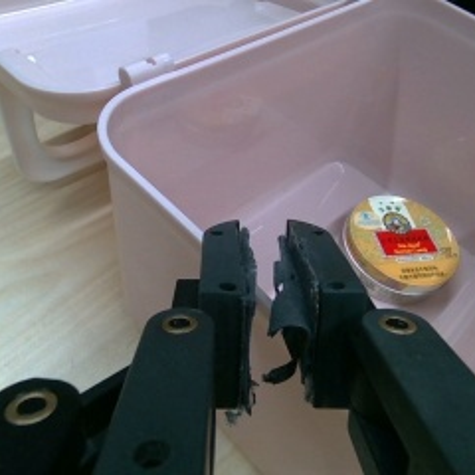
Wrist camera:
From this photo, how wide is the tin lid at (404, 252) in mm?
About 68 mm
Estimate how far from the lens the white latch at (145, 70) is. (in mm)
About 155 mm
